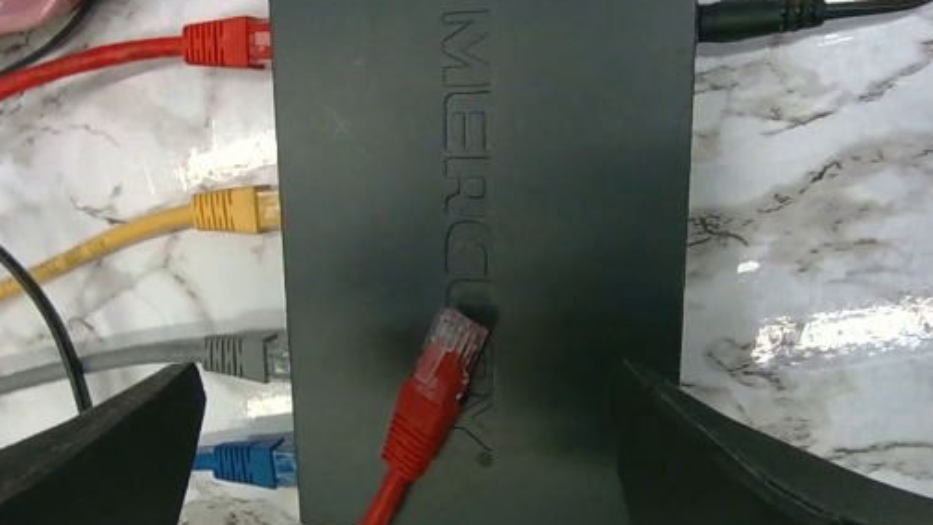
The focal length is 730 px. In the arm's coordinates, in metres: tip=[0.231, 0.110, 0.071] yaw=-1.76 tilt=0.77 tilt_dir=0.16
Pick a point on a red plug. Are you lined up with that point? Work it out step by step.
Red plug: pixel (427, 413)
Going straight down, the gripper lands at: (432, 357)
Offset right in the image: about -0.001 m
Offset up in the image: about -0.014 m
Image right, in the arm's axes = (cos(yaw), sin(yaw)) = (cos(-1.76), sin(-1.76)) = (-0.188, -0.982)
Image up, in the arm's axes = (-sin(yaw), cos(yaw)) = (0.982, -0.188)
Move = offset right * image right + offset up * image up = -0.001 * (-0.188, -0.982) + (-0.014) * (0.982, -0.188) = (-0.014, 0.004) m
Target = tip + move = (0.231, 0.110) + (-0.014, 0.004) = (0.217, 0.114) m
Length of the move = sqrt((-0.014)^2 + 0.004^2) = 0.015 m
Lined up (within 0.02 m)? 0.015 < 0.02, so yes
